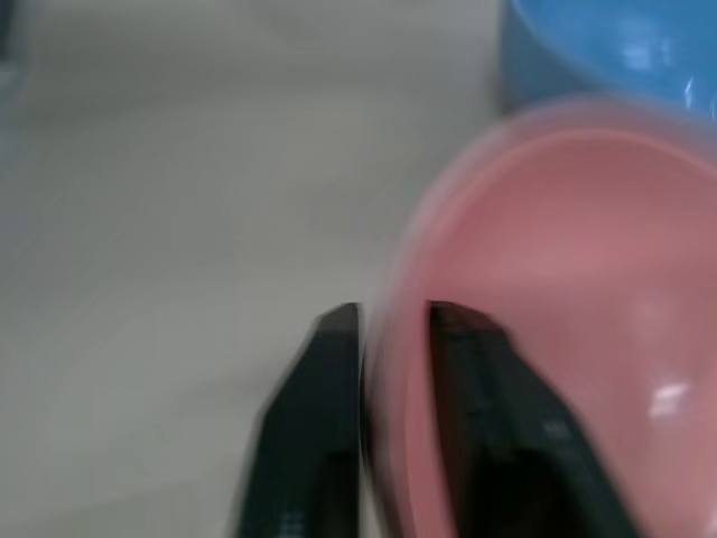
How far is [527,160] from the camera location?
99 mm

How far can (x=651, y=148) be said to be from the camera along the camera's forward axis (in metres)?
0.112

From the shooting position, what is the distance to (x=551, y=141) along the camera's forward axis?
0.333 feet

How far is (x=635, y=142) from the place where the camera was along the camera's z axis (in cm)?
11.0

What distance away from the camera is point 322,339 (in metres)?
0.076

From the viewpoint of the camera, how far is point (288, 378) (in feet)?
0.225

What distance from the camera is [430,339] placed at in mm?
88

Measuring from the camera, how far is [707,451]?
0.434ft
